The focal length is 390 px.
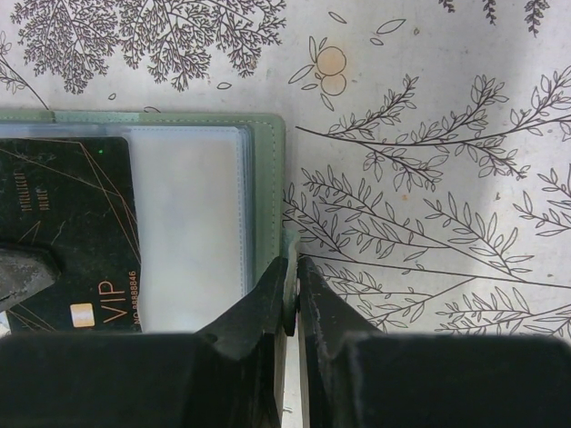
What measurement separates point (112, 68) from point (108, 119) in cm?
2.0

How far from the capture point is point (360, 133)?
13.7 cm

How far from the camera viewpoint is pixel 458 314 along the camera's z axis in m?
0.139

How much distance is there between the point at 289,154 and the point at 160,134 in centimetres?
5.1

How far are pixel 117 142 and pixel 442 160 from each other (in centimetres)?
12.0

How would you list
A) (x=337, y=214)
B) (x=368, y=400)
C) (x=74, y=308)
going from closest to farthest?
(x=368, y=400)
(x=337, y=214)
(x=74, y=308)

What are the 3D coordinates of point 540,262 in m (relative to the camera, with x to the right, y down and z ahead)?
(0.085, 0.016, 0.127)

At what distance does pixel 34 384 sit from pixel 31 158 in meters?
0.146

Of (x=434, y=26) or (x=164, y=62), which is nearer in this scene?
(x=434, y=26)

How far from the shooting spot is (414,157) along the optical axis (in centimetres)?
13.3

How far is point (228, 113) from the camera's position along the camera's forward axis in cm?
14.9

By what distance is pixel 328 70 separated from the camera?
13.5 centimetres

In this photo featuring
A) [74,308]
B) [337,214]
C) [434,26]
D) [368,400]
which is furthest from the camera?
[74,308]

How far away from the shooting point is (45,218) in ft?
0.516

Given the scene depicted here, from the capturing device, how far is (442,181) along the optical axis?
13.2 centimetres

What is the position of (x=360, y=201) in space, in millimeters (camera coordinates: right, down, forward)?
(27, -5, 141)

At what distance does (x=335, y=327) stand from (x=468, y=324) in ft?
0.267

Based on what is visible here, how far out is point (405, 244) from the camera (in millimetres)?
139

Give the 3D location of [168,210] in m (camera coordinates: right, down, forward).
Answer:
(-0.046, -0.001, 0.157)

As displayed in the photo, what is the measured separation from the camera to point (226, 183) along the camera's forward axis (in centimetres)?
15.0

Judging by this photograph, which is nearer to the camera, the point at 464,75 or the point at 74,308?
the point at 464,75

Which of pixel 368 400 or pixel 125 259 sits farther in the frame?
pixel 125 259

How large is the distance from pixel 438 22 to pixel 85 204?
14.4cm
